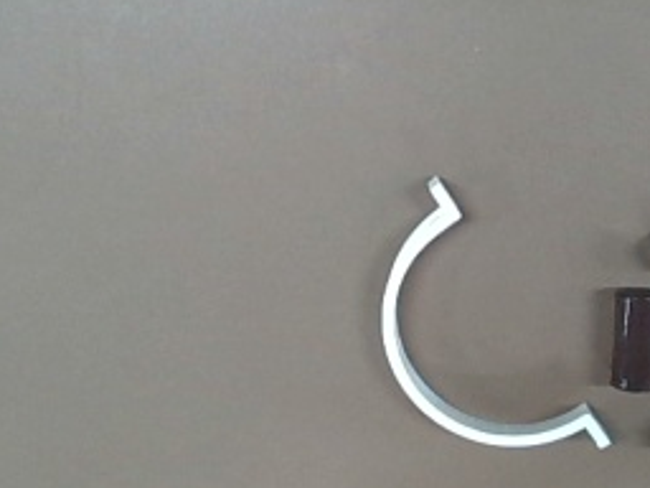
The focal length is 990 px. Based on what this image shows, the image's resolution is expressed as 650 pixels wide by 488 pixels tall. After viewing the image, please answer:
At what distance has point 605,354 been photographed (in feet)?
2.028

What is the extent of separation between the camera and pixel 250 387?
65.6 cm

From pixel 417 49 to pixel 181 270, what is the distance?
20.8 cm

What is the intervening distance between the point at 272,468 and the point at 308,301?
119 millimetres

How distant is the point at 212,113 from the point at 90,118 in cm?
7.9

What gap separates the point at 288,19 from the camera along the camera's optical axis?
24.09 inches

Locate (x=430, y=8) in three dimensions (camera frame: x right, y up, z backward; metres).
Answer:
(0.065, 0.143, -0.599)

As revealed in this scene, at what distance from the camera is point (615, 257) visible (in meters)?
0.607

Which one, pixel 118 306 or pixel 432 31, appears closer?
pixel 432 31

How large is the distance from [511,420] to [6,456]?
34.6 cm

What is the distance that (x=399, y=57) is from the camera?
0.606m

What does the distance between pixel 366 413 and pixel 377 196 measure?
143 mm

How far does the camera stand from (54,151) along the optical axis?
64.7cm

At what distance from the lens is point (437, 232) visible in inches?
23.71

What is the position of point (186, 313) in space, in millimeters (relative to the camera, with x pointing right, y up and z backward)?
(-90, -46, -653)

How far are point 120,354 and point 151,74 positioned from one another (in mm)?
185

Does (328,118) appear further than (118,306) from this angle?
No

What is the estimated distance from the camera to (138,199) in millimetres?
645

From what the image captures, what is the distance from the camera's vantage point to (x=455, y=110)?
606mm

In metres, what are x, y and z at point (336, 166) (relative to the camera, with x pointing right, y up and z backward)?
(0.008, 0.049, -0.623)

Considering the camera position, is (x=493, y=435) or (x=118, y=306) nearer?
(x=493, y=435)
